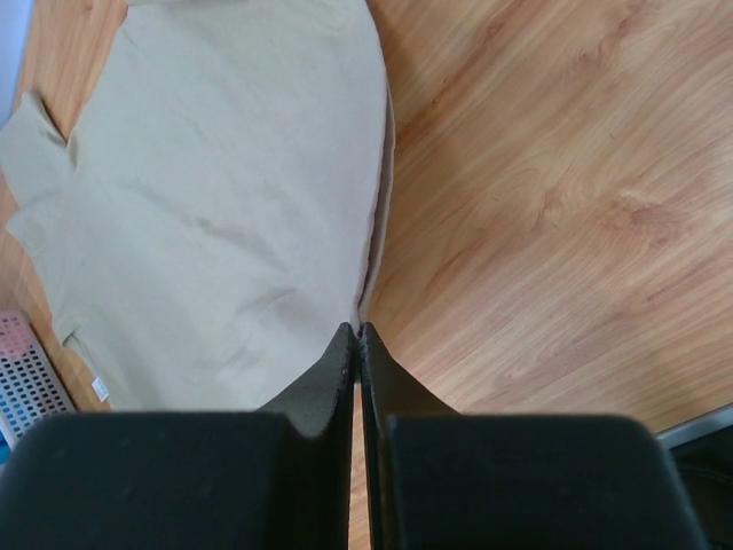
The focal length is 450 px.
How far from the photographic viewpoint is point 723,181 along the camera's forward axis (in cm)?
22.9

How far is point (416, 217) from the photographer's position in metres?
0.325

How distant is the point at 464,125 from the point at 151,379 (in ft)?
1.645

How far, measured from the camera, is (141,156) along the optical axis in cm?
47.3

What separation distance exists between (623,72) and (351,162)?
18.5cm

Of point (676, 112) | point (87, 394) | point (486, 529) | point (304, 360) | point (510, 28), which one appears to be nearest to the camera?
point (486, 529)

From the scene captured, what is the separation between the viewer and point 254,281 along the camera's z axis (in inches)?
16.89

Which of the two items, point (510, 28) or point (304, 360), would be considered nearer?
point (510, 28)

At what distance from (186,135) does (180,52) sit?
2.94 inches

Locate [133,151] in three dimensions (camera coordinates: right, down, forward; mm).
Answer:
(-248, -132, 479)

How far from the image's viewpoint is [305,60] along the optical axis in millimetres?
341

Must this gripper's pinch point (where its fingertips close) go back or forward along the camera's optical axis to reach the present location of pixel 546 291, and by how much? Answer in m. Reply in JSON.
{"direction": "forward", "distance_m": 0.141}

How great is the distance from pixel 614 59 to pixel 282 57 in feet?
0.775

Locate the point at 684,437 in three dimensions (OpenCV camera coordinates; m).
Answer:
(0.197, 0.100, 0.268)

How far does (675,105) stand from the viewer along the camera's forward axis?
23.2cm

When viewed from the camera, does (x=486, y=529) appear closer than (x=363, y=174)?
Yes

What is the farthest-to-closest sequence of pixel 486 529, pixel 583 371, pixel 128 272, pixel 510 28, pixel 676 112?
pixel 128 272 → pixel 583 371 → pixel 510 28 → pixel 676 112 → pixel 486 529

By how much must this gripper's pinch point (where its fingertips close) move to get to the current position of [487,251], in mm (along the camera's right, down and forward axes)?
(87, -35, 155)

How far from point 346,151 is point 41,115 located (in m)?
0.456

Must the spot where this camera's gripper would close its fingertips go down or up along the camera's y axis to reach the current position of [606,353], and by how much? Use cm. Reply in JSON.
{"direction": "down", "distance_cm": 3.1}

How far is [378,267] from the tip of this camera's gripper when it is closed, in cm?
20.6

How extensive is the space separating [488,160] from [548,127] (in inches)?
1.59

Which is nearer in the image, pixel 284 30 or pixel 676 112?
pixel 676 112

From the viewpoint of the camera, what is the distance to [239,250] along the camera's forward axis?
42.9 centimetres

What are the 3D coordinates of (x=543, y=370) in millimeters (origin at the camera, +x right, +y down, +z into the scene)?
(125, 67, 304)

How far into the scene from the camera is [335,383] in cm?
9.4

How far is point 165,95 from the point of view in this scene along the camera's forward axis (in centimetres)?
43.1
